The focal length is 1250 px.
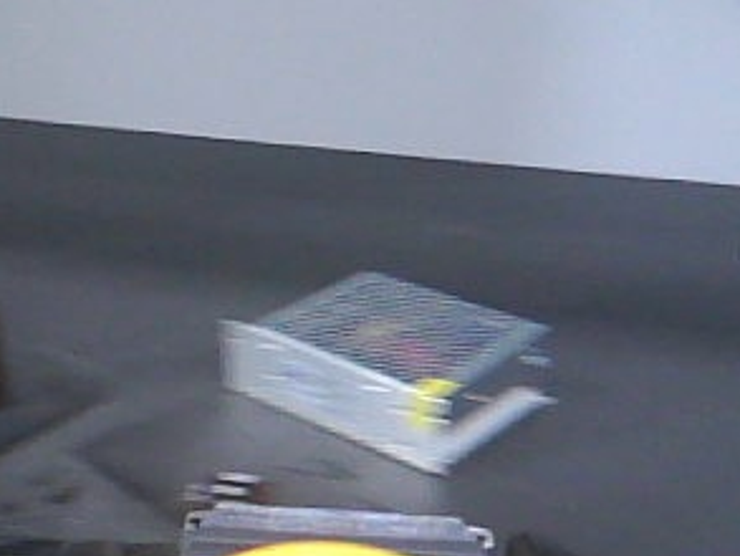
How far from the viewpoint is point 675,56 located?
0.940 m

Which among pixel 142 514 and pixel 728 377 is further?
pixel 728 377

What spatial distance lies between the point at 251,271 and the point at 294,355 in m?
0.196

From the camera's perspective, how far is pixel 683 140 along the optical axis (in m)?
0.964

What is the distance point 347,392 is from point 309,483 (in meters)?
0.050

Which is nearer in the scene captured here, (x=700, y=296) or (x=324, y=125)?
(x=700, y=296)

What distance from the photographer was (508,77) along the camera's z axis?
975 millimetres

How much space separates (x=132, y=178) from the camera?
3.096 feet

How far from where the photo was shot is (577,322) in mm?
723

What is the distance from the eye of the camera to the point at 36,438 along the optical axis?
580 millimetres

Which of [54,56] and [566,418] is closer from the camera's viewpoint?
[566,418]

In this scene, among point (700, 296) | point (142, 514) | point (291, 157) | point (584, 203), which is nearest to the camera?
point (142, 514)

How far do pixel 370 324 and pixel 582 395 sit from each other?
0.379 ft

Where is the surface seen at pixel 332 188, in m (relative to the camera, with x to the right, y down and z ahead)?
(-0.029, -0.067, 0.936)

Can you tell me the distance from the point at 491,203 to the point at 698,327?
0.232 meters

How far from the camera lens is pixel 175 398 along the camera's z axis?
62.4 cm

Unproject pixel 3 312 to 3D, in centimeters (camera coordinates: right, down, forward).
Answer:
(-21.2, 2.0, 71.4)

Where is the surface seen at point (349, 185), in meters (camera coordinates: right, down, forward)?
(-0.015, -0.069, 0.943)

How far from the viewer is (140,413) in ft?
1.989

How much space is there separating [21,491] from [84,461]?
0.112ft

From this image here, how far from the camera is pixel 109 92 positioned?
3.492ft

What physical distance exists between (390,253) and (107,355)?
0.221 meters

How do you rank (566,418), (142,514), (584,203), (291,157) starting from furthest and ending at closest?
(291,157), (584,203), (566,418), (142,514)
